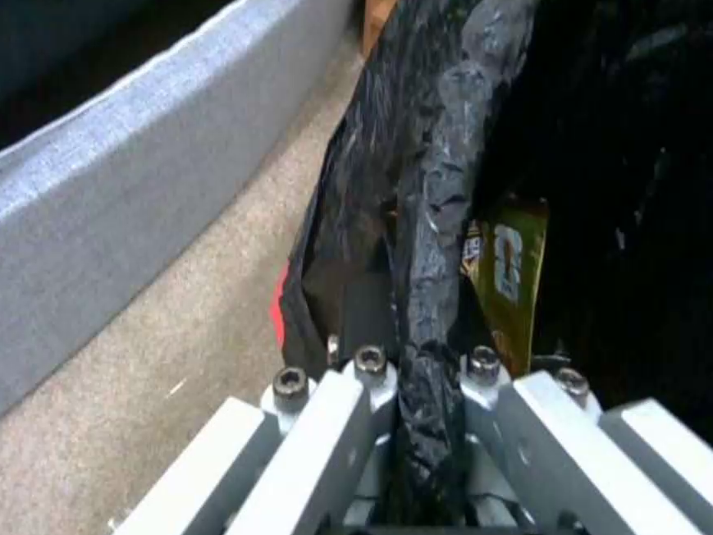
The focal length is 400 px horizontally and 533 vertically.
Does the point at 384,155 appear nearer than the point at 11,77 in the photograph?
Yes

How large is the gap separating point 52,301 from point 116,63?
184 millimetres

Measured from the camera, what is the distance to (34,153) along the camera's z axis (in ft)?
1.12

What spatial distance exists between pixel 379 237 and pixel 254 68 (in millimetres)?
425

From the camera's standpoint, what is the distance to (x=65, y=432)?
0.42 metres

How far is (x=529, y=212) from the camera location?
19.4 centimetres

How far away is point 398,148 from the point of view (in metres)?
0.11

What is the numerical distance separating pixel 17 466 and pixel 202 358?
183 mm

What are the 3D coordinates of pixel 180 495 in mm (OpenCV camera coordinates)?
(-29, 29, 67)

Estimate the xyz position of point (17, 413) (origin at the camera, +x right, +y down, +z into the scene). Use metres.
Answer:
(-0.353, 0.115, 0.423)

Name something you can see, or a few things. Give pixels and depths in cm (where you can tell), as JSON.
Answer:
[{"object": "gold wrapper", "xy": [505, 268], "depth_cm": 20.7}, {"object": "black bag", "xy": [431, 174]}]

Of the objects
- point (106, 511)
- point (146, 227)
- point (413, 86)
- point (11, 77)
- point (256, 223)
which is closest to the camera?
point (413, 86)

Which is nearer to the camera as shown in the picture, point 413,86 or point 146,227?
point 413,86

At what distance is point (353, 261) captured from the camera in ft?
0.42

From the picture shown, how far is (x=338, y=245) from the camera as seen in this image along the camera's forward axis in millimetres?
134

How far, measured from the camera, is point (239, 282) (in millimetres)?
516

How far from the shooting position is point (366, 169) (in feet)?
0.40

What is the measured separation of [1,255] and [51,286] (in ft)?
0.18
